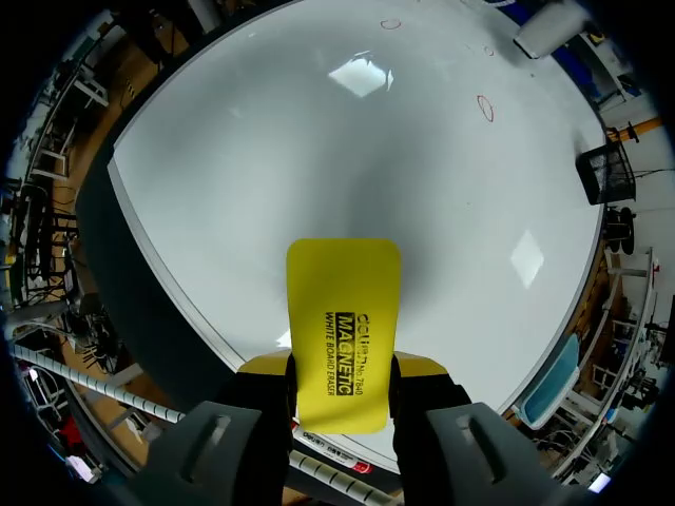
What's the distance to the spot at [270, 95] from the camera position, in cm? Approx. 15.3 centimeters.
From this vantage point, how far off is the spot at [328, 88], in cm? Approx. 15.4 centimeters.
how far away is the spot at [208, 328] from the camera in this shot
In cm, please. Approx. 15.2 centimeters.
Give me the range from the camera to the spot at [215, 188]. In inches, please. Approx. 6.0 inches.
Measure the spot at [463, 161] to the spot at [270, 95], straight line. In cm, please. Approx. 18.1 centimeters.
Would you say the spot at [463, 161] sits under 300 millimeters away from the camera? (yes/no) Yes.
